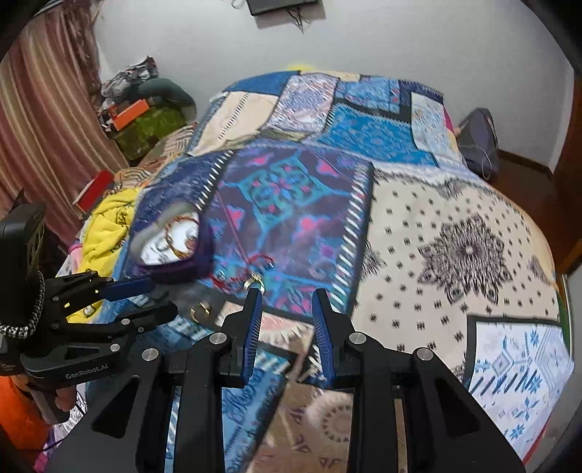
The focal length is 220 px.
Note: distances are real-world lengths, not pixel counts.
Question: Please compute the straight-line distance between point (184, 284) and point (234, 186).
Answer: 5.6 inches

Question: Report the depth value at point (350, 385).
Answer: 2.5 inches

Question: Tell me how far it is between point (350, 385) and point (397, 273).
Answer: 5.8 inches

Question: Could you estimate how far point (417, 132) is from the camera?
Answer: 18.4 inches

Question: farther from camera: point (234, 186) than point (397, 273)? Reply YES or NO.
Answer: YES

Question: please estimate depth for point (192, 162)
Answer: 13.7 inches

